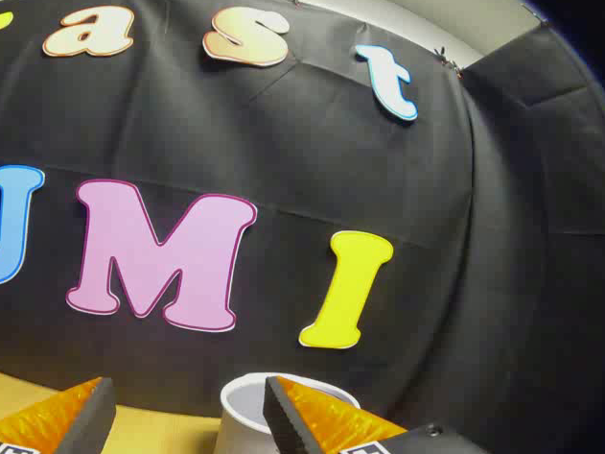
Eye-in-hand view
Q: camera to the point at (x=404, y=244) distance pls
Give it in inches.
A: About 29 in.
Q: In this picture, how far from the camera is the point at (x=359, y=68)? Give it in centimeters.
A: I'd estimate 69 cm.
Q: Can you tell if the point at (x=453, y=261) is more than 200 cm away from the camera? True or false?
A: false
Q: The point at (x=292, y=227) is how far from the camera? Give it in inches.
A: Maybe 24 in.
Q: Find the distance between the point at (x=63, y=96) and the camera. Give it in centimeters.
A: It's roughly 43 cm from the lens.
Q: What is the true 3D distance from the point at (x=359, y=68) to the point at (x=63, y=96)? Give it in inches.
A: It's about 27 in.
